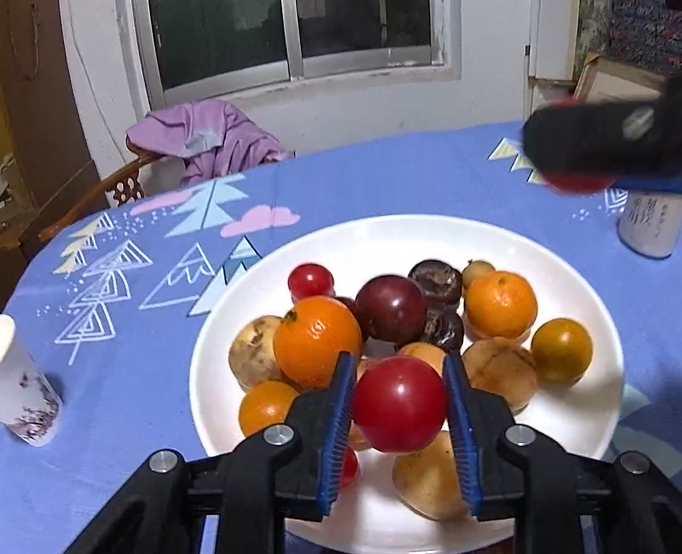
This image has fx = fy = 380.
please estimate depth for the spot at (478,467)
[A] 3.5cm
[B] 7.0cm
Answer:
B
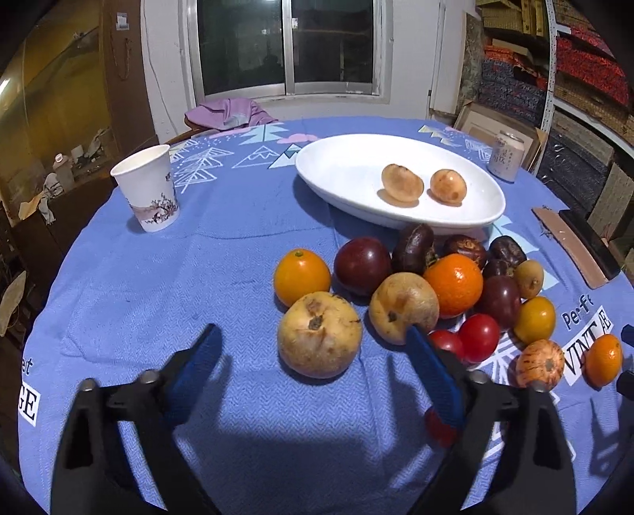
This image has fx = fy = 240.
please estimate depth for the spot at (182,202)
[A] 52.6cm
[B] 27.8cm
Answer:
B
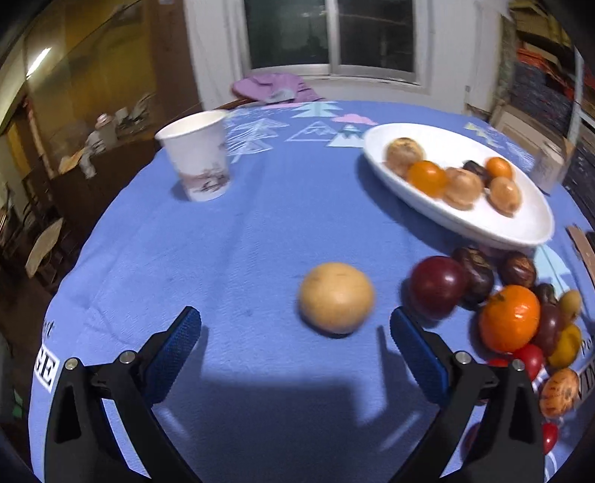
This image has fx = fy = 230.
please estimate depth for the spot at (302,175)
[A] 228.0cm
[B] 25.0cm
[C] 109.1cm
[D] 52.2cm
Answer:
B
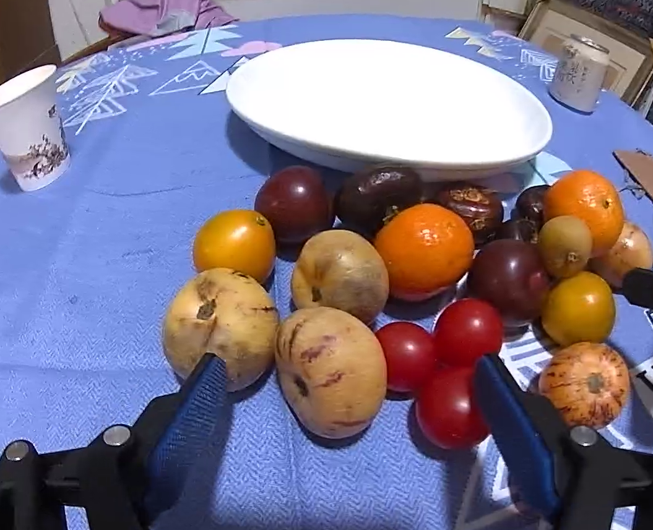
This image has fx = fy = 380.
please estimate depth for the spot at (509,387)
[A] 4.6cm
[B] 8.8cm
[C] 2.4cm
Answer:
B
